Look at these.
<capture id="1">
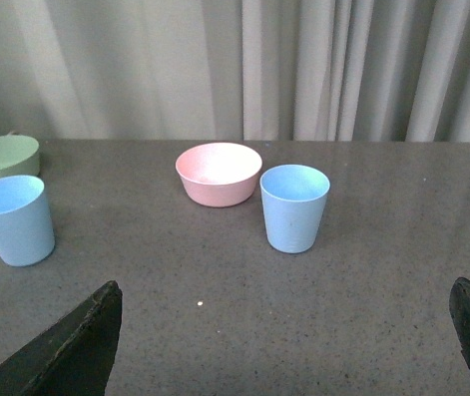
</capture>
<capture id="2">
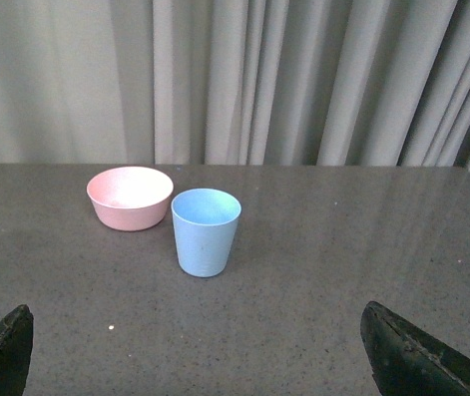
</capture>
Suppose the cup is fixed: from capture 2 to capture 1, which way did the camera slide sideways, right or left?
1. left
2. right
1
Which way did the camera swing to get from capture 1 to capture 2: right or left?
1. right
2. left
1
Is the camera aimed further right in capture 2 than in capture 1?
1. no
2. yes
2
